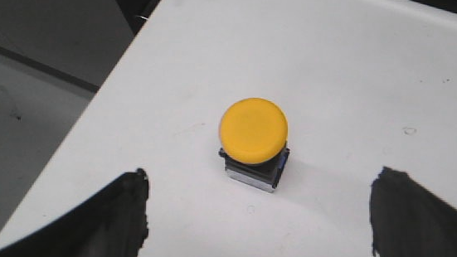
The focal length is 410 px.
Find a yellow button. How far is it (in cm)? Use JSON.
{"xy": [253, 130], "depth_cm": 22.2}
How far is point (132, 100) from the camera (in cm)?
31.9
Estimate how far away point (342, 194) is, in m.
0.279
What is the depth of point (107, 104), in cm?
31.8
